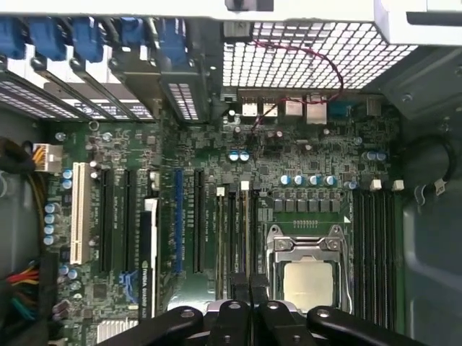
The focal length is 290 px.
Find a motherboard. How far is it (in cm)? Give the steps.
Position in the image: (186, 207)
Edges: (45, 233), (398, 214)
Apparent size = √((398 − 45)² + (233 − 214)²) = 354 px
Real size ≈ 31.3 cm
Depth = focal length × real size ÷ apparent size = 290 × 31.3 ÷ 354 = 25.6 cm
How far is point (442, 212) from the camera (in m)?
0.217
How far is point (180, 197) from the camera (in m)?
0.253
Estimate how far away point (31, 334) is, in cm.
20.5
